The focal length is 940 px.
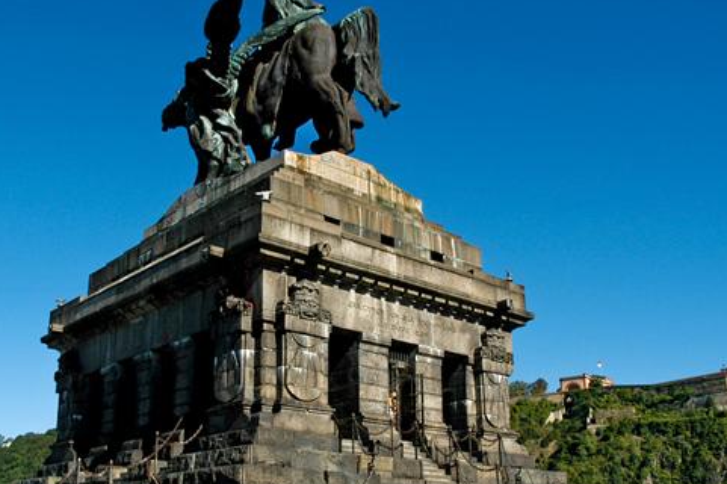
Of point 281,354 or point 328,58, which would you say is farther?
point 328,58

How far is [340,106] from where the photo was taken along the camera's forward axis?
84.8ft

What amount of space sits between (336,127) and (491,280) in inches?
234

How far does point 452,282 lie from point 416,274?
4.45 feet

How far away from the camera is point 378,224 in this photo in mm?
23932

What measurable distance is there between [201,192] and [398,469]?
1033cm

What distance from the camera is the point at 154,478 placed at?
17747 millimetres

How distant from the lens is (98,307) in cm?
2520

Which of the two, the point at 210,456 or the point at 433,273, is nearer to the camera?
the point at 210,456

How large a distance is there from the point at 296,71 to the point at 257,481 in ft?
44.2

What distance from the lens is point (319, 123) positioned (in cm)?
2636

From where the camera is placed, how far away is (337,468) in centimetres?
1769

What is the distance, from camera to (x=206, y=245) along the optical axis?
21.2m

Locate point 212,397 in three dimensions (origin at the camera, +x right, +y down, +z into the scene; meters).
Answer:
(-3.37, 3.45, 20.66)

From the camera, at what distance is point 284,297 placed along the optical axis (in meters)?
20.1

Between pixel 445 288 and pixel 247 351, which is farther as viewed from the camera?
pixel 445 288

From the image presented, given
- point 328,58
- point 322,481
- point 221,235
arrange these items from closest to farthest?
point 322,481
point 221,235
point 328,58

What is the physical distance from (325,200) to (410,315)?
3498 millimetres

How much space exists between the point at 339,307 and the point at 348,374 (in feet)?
5.11

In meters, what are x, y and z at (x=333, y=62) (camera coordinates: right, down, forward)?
(-0.86, -5.04, 26.58)

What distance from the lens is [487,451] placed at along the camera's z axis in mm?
22555

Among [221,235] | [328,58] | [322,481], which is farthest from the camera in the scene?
[328,58]

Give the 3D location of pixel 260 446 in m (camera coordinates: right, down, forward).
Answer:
(-1.89, 3.77, 17.05)
